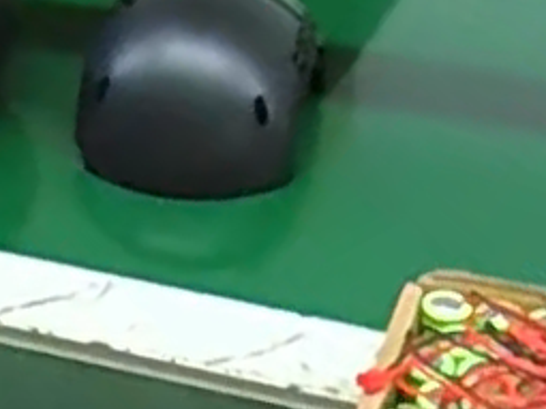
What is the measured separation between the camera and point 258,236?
591mm

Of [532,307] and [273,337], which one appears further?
[273,337]

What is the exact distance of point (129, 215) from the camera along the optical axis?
574mm

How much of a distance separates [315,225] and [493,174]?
8.2 cm

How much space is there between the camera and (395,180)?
589 millimetres

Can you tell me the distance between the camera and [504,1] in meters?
0.906

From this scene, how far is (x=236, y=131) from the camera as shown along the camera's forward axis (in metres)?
0.531

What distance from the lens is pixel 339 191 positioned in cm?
58.9

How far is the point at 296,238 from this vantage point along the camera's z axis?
0.591 meters

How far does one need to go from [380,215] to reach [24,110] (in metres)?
0.167

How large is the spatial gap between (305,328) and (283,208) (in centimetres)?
14.3

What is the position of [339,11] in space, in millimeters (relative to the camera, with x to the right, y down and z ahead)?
(42, -122, 836)

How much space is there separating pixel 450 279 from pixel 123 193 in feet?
0.698

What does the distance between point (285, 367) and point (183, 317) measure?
0.043 metres

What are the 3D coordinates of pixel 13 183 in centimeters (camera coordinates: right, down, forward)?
(-12.0, -1.0, 61.3)

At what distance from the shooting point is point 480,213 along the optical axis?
0.591 meters

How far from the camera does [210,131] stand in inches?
20.87

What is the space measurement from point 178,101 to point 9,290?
0.111 metres

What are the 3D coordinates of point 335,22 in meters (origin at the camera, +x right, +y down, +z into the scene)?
(0.039, -0.114, 0.831)
